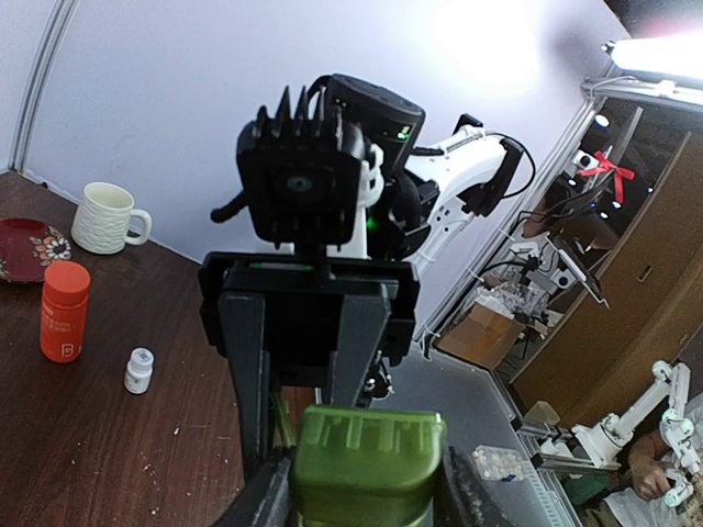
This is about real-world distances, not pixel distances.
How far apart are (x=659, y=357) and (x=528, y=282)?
85.85 inches

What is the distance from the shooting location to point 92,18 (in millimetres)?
452

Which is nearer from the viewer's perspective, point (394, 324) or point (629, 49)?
point (394, 324)

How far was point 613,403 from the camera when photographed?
216.9 cm

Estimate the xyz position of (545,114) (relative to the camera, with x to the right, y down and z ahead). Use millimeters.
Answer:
(386, -335, 664)

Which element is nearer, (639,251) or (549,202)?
(549,202)

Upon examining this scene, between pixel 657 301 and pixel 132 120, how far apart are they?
293.3 cm

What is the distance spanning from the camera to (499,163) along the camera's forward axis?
408 mm

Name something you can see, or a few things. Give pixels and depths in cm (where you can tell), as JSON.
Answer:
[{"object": "orange bottle", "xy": [65, 311], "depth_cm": 28.8}, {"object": "small white bottle", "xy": [138, 370], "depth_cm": 34.1}, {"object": "red plate", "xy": [24, 244]}, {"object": "white mug", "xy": [109, 217], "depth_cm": 47.2}]

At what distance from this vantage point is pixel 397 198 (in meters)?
0.259

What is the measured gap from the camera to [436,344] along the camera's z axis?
0.875m

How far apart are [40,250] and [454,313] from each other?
0.827m

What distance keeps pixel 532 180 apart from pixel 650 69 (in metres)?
0.359

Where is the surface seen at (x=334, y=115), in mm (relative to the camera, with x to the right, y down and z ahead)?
(-7, -42, 93)

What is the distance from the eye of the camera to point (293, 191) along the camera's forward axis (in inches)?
4.22

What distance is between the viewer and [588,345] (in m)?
2.456

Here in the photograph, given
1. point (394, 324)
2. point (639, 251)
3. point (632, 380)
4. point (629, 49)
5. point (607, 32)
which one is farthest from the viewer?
point (639, 251)

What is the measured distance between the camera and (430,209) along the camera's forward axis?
0.299 meters
